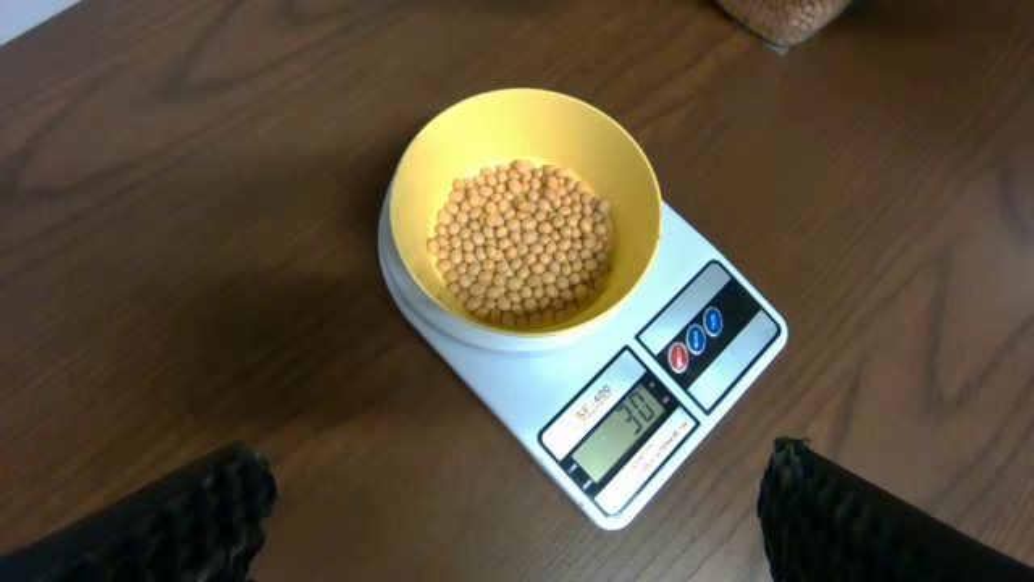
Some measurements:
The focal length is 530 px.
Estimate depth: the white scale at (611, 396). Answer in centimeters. 26.9 centimeters
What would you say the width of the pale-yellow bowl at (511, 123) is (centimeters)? 12.0 centimeters
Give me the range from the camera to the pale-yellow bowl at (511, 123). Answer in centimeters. 26.2 centimeters
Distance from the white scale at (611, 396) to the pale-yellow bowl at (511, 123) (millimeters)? 147 millimeters
